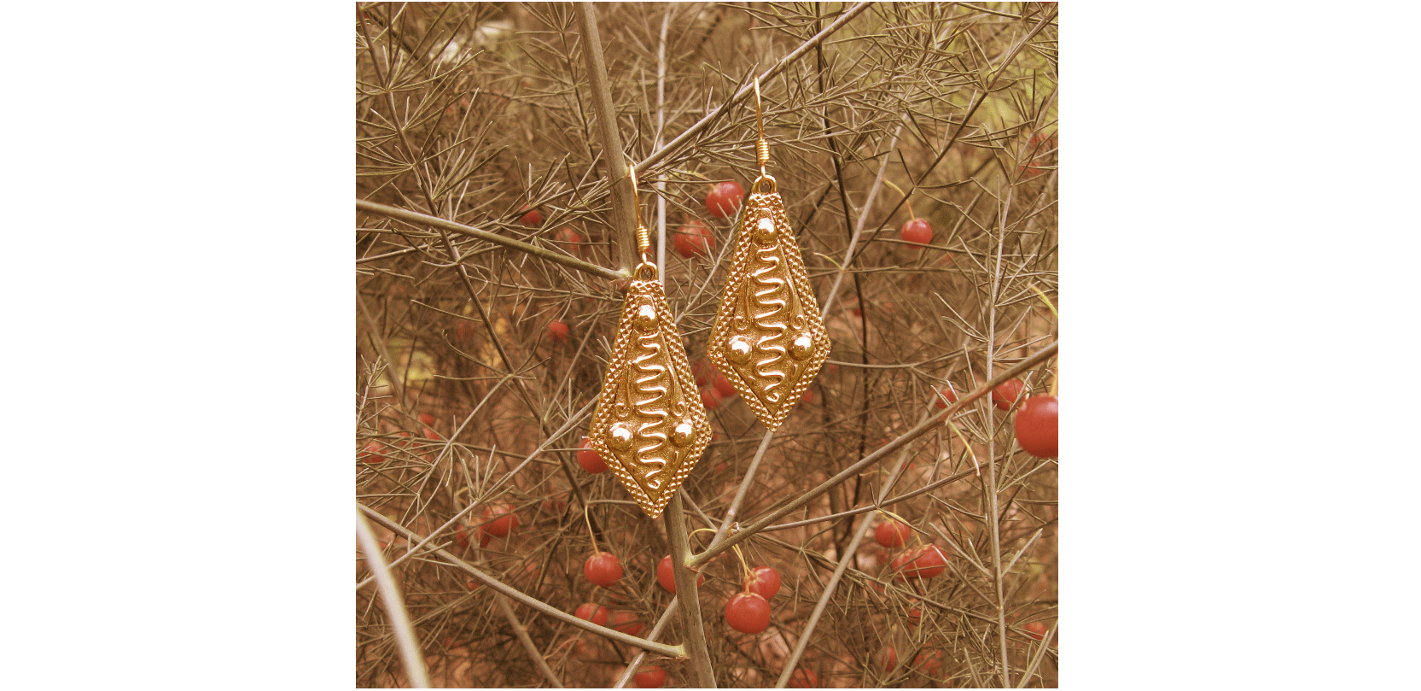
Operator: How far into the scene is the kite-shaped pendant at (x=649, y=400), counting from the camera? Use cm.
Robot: 15.4 centimetres.
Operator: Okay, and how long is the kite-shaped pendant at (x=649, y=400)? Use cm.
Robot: 4.3 centimetres.
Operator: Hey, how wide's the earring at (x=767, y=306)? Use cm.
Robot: 1.8 centimetres.
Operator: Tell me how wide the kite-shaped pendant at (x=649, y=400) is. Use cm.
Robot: 1.8 centimetres.
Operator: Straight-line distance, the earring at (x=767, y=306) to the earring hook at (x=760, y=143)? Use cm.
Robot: 2.8 centimetres.
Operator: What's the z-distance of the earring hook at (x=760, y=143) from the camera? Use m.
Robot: 0.154 metres.
